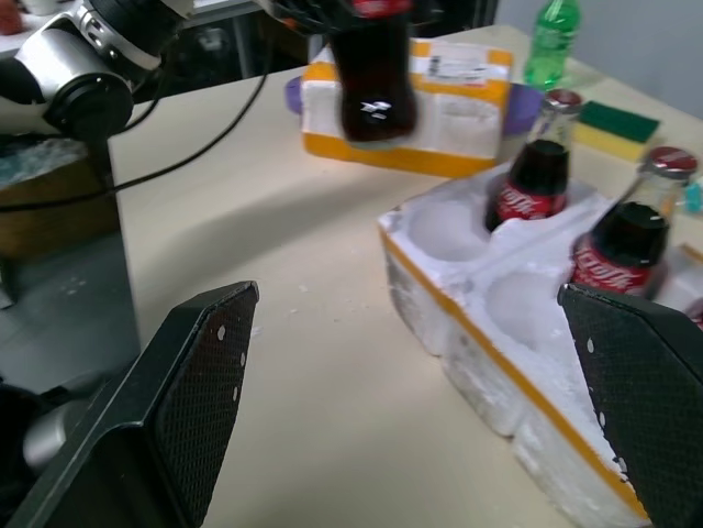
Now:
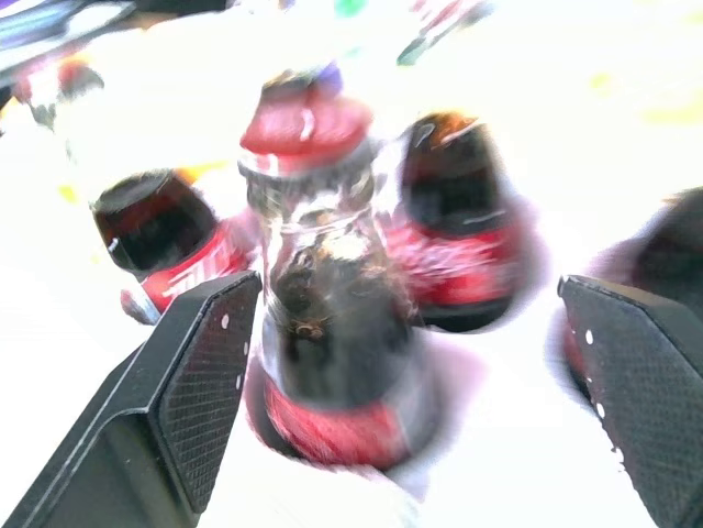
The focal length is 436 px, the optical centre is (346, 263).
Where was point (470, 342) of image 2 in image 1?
hidden
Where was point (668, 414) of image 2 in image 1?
on the gripper
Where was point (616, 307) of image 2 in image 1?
on the gripper
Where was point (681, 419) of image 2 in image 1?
on the gripper
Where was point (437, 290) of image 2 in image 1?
hidden
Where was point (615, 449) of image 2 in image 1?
on the gripper
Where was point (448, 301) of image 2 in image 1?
hidden
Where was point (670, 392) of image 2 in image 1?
on the gripper
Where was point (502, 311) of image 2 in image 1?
hidden
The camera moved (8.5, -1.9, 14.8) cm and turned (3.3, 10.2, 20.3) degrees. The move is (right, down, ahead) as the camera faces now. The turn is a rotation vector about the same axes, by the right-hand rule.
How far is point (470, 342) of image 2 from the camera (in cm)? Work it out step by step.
Same point in image 1: hidden, so can't triangulate
Depth ≈ 18.3 cm
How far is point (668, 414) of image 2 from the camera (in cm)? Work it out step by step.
Same point in image 1: it moves with the camera, so can't triangulate
Depth ≈ 6.7 cm
